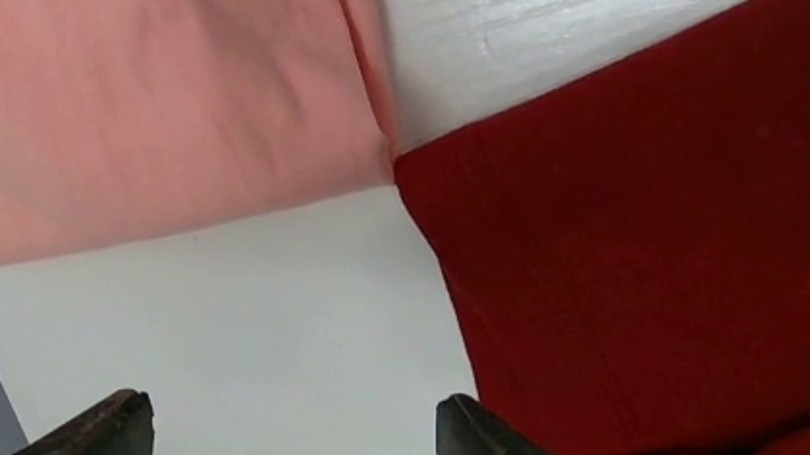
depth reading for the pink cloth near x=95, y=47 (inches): 8
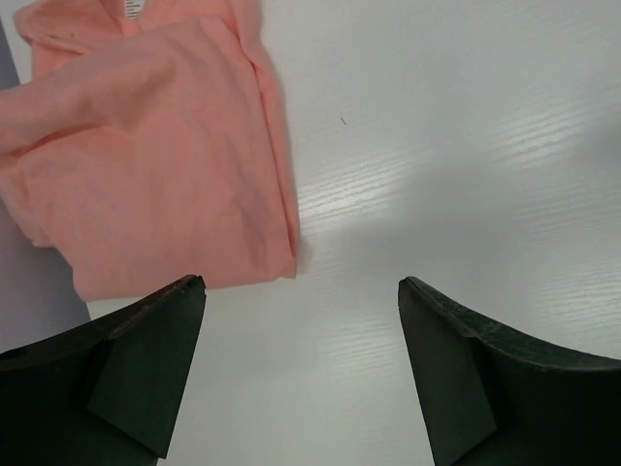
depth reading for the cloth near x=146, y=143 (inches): 11
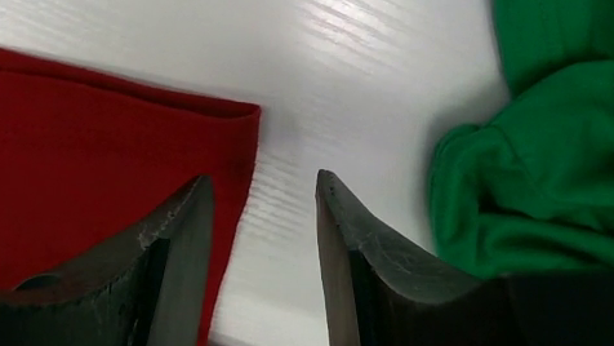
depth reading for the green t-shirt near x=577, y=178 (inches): 6
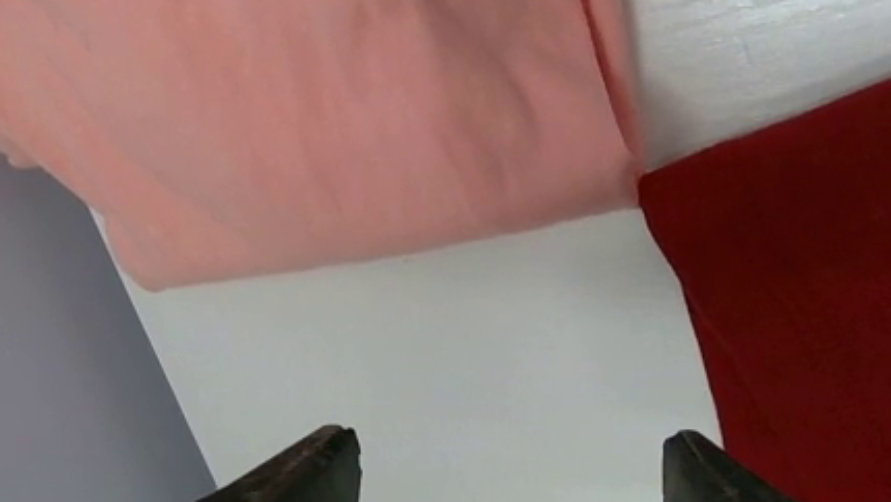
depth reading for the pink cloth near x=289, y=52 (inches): 7
